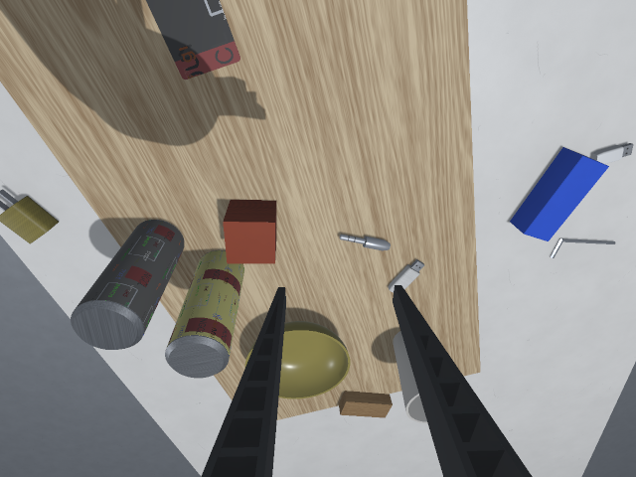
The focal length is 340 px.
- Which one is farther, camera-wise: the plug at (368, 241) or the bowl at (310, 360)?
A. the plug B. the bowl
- B. the bowl
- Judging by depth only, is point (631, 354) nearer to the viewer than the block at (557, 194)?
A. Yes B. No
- B. No
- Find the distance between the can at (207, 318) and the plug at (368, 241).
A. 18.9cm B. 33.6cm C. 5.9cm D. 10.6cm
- A. 18.9cm
